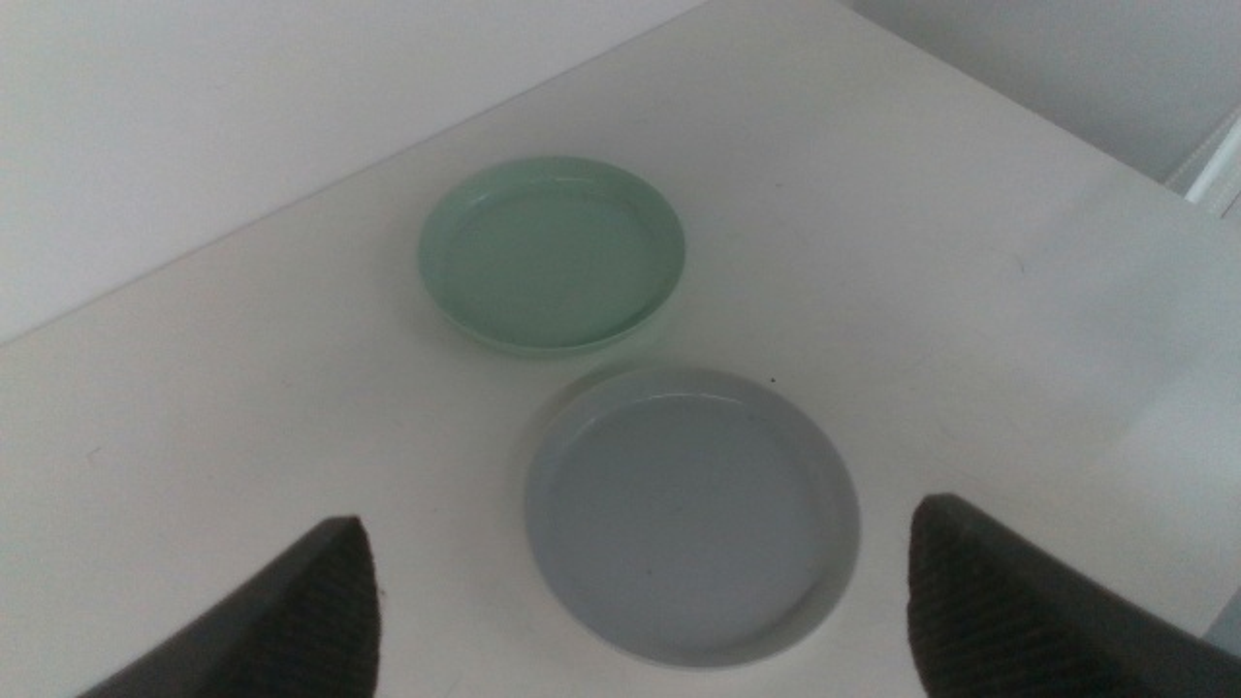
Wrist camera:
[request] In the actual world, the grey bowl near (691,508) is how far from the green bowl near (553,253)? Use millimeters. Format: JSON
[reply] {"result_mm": 241}
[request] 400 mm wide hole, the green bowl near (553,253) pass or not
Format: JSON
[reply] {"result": true}
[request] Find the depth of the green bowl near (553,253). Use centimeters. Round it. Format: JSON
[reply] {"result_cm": 67}
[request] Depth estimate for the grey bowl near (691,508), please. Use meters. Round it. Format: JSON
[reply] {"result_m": 0.52}
